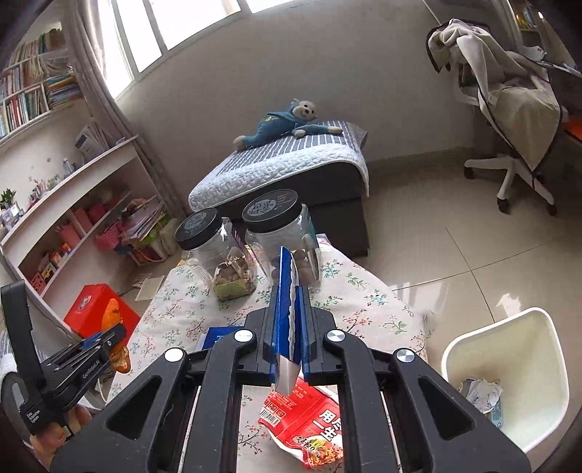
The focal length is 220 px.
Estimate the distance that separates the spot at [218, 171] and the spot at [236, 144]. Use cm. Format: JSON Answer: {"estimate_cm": 19.5}
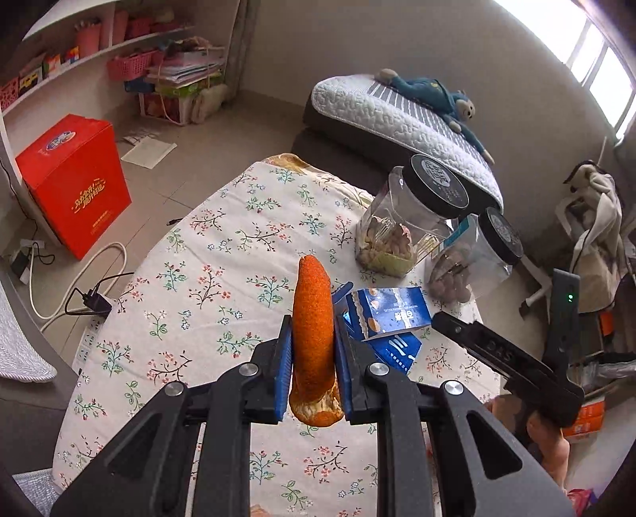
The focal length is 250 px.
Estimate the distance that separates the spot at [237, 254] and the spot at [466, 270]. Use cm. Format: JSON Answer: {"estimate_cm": 32.3}
